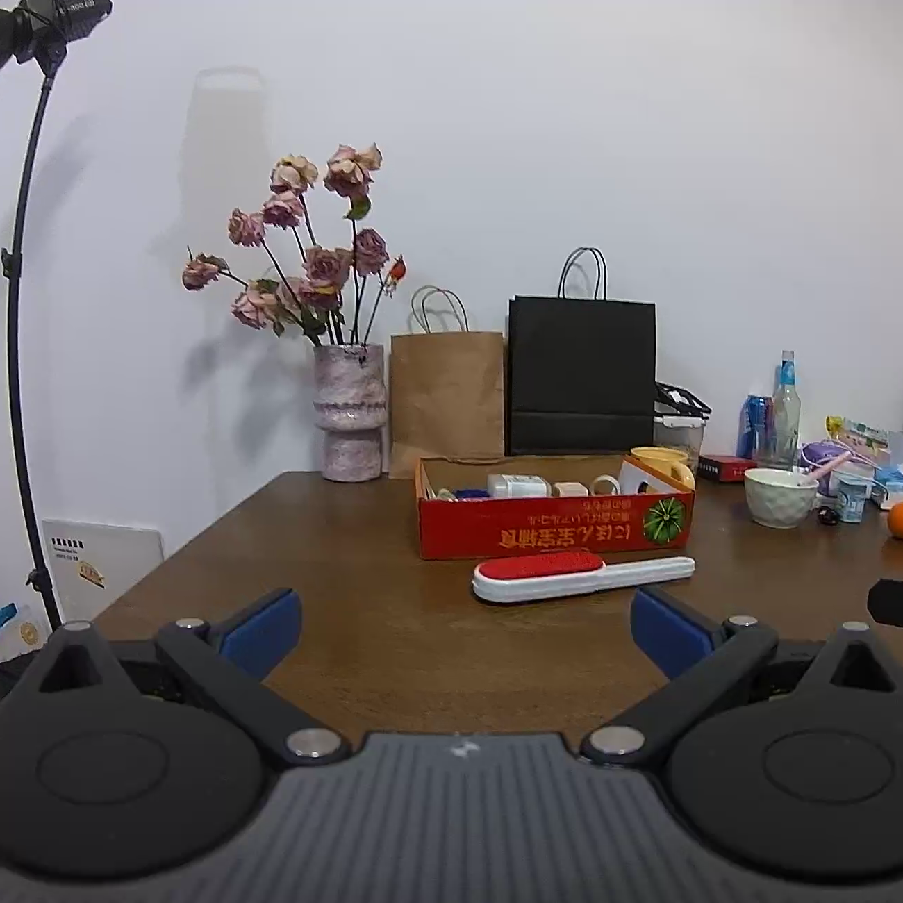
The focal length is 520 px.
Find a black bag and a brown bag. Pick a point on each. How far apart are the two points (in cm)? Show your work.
Black bag: pixel (580, 362), depth ≈ 85.9 cm
Brown bag: pixel (444, 377), depth ≈ 91.6 cm
Offset across the image ≈ 23.3 cm
Depth offset = 91.6 - 85.9 = 5.7 cm
Total distance = sqrt(offset across the image^2 + depth offset^2) = sqrt(23.3^2 + 5.7^2) = 24.0 cm
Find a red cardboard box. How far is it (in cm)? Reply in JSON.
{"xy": [649, 519], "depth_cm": 58.1}
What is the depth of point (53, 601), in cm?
72.5
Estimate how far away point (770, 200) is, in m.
0.883
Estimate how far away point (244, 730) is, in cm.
6.1
